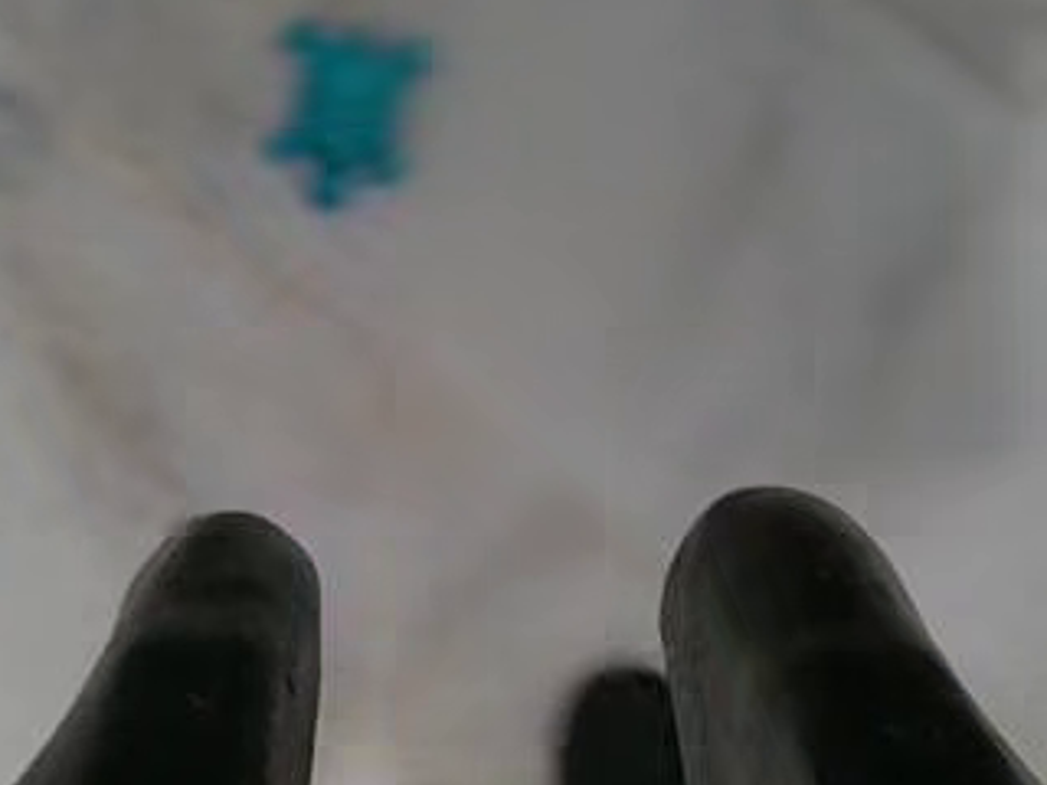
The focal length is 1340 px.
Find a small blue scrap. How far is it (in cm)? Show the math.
Position in the image: (348, 106)
Edges: (326, 212), (360, 29)
Size in the image = sqrt((360 - 326)^2 + (212 - 29)^2) = 186 px
Physical size: about 8.9 cm
Depth = focal length * physical size / size in the image = 1340 * 8.9 / 186 = 64.1 cm
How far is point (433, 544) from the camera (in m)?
0.631
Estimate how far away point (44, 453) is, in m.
0.637
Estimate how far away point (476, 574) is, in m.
0.630
